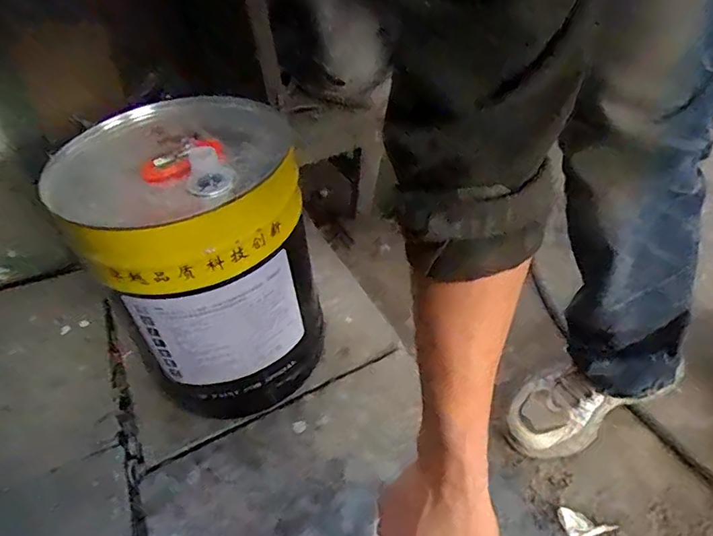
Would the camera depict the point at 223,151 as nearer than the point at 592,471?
Yes

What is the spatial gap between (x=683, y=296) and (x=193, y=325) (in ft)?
1.726

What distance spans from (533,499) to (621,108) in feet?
1.541

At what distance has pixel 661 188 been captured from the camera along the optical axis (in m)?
0.431

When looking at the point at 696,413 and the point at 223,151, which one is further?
the point at 696,413

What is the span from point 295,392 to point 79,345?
0.351 m

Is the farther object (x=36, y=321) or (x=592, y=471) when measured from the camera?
(x=36, y=321)

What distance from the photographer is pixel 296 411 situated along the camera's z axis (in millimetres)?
670

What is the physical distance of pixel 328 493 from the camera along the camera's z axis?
0.582 meters

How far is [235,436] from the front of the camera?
65.1 centimetres

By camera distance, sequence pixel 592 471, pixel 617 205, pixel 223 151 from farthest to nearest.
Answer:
pixel 592 471 → pixel 223 151 → pixel 617 205

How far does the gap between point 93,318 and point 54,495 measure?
28.0 cm

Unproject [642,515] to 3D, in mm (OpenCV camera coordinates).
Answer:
(347, 300, 603)

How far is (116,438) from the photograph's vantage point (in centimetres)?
65.4

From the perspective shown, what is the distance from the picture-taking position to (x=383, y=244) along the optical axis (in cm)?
95.1

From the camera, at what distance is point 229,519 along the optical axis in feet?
1.878

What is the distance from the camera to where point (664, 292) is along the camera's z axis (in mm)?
524

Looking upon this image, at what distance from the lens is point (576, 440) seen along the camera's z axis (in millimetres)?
659

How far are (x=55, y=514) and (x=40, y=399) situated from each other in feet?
0.624

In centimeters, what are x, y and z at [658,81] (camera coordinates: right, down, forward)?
(24.2, -15.0, 39.8)

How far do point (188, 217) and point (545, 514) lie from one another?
1.780ft

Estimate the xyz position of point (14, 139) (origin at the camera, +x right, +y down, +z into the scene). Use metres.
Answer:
(-0.541, -0.203, 0.786)

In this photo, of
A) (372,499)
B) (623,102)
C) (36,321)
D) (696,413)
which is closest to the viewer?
(623,102)
